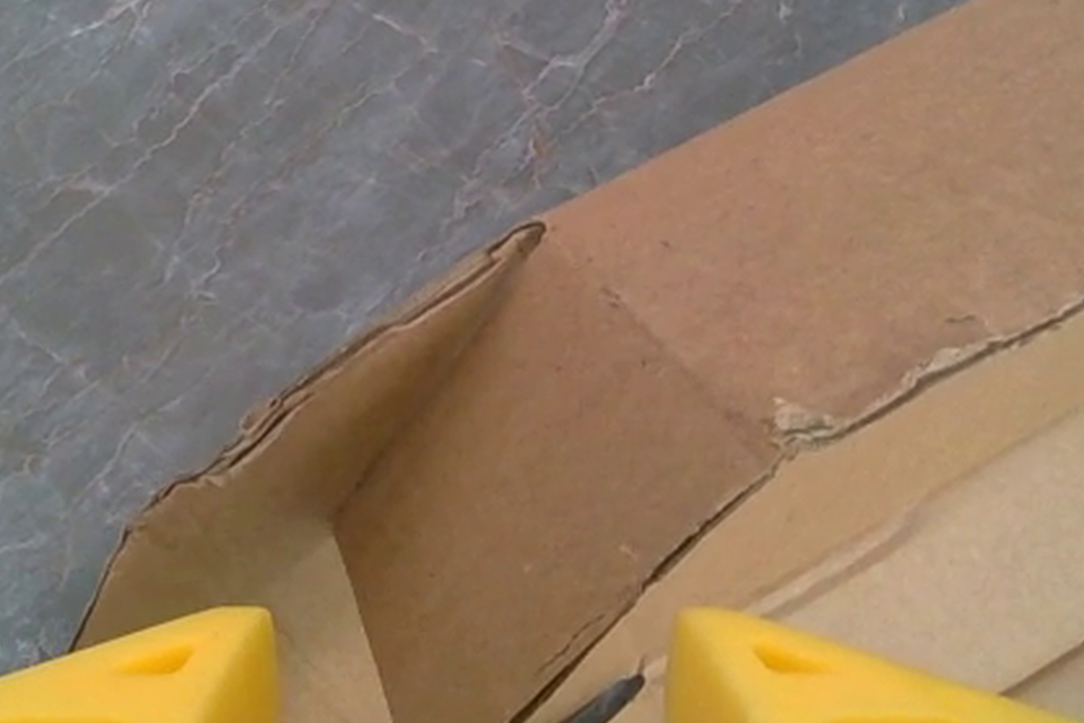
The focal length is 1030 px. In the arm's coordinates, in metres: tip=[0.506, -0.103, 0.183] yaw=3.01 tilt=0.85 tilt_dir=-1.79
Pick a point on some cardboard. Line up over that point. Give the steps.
Cardboard: pixel (1046, 552)
Going straight down, the gripper lands at: (420, 684)
Gap right in the picture ~ 0.160 m
Gap up in the picture ~ 0.029 m
Picture right, in the arm's axes = (cos(yaw), sin(yaw)) = (cos(3.01), sin(3.01)) = (-0.991, 0.131)
Picture up, in the arm's axes = (-sin(yaw), cos(yaw)) = (-0.131, -0.991)
Move = gap right * picture right + gap up * picture up = 0.160 * (-0.991, 0.131) + 0.029 * (-0.131, -0.991) = (-0.162, -0.008) m
Target = tip + move = (0.506, -0.103) + (-0.162, -0.008) = (0.344, -0.111) m
Length of the move = sqrt((-0.162)**2 + (-0.008)**2) = 0.162 m
Lined up before moving (within 0.02 m)? 0.162 >= 0.02, so no
